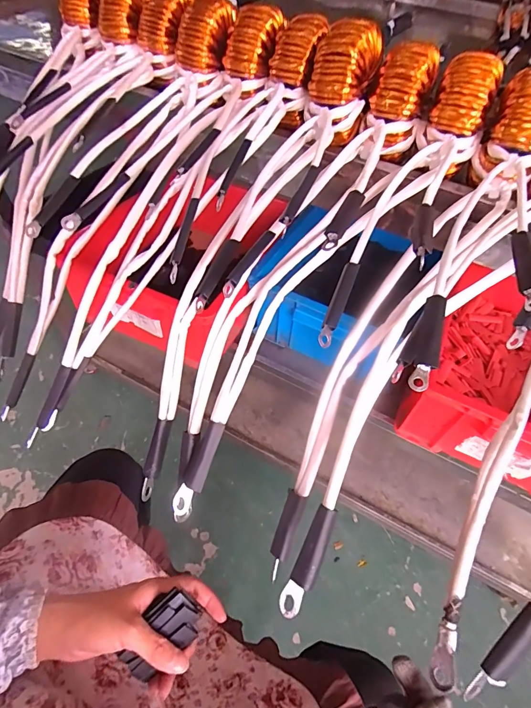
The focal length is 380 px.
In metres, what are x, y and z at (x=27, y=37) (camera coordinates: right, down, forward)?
(-0.393, -0.523, 0.626)

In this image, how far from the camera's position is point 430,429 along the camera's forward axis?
23.21 inches

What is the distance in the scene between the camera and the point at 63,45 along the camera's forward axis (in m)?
0.43

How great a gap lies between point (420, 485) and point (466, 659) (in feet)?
1.40

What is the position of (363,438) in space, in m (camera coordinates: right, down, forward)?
(0.270, 0.233, 1.048)

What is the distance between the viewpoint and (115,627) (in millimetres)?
320

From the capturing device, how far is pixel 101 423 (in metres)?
1.23

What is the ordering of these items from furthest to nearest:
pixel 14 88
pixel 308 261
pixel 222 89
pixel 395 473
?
pixel 395 473, pixel 14 88, pixel 222 89, pixel 308 261

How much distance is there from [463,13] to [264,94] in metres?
0.83

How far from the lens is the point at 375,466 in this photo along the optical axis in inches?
40.56

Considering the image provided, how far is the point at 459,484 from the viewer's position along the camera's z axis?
1023 millimetres

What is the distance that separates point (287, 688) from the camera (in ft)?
1.48

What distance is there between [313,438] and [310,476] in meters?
0.03

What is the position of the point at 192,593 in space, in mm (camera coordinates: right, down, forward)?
(-72, 236, 374)

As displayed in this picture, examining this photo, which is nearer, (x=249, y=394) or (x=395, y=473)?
(x=395, y=473)

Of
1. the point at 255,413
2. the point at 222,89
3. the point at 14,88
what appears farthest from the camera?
the point at 255,413

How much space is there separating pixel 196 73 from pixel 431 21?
0.80 meters

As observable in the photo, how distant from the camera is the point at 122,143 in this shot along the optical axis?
1.308 feet

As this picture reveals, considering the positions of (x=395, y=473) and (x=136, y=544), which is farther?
(x=395, y=473)

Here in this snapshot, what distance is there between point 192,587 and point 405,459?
31.87 inches

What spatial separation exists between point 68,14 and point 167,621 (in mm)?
660

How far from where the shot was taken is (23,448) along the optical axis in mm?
1159

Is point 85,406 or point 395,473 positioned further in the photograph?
point 85,406
